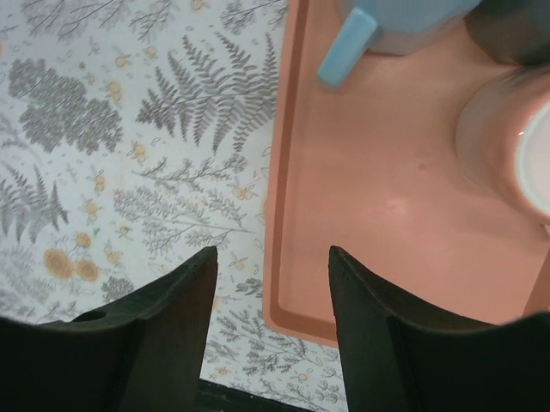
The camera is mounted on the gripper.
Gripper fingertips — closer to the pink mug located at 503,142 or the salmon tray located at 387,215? the pink mug
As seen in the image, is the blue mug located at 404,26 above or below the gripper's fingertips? above
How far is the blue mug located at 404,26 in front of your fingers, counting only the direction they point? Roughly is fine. 8cm
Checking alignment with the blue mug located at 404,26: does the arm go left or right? right
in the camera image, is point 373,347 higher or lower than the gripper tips lower
